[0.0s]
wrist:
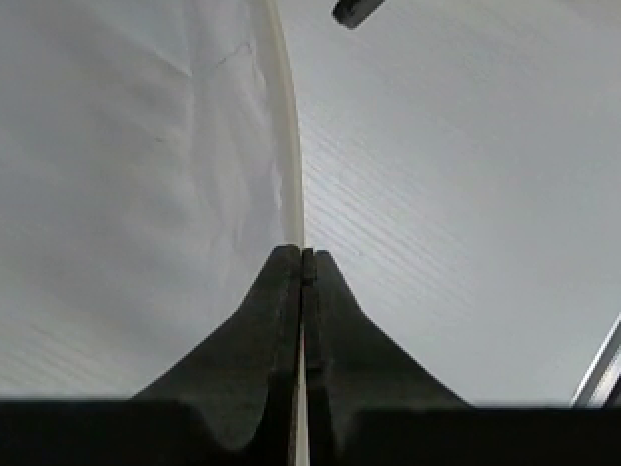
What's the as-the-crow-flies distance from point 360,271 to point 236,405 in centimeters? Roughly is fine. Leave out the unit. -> 31
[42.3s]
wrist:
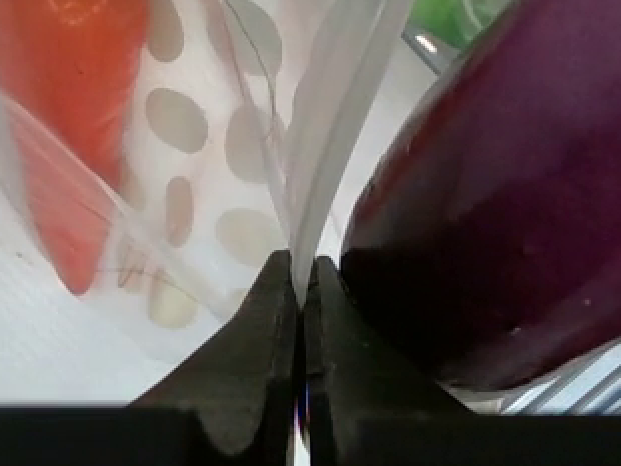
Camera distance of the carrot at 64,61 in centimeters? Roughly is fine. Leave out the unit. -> 25
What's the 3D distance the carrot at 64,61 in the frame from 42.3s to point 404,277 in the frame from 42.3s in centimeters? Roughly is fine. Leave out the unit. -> 18
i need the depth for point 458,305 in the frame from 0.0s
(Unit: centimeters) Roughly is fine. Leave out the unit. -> 41
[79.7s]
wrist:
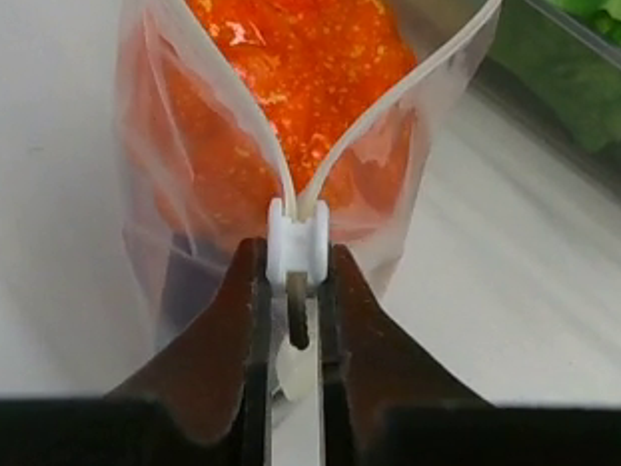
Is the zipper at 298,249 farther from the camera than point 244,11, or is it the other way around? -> point 244,11
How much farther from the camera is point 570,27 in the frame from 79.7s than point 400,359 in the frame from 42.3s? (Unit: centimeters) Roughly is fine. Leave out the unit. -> 19
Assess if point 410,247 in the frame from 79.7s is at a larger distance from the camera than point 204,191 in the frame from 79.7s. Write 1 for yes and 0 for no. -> 1
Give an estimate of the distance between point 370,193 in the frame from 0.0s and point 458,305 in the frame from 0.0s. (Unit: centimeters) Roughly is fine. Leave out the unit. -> 8
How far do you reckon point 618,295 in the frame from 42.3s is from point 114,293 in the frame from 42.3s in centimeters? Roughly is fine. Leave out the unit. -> 24
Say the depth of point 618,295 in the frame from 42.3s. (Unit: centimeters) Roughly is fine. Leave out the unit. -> 10
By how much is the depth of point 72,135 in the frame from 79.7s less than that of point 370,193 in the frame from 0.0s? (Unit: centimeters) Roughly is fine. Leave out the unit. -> 7
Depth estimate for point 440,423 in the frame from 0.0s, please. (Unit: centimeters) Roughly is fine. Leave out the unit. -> 3
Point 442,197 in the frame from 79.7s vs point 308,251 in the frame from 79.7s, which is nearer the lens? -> point 308,251 in the frame from 79.7s
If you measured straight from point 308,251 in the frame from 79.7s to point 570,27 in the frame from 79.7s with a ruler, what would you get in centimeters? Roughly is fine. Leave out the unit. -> 20
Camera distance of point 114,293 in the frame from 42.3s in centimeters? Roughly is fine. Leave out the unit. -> 31
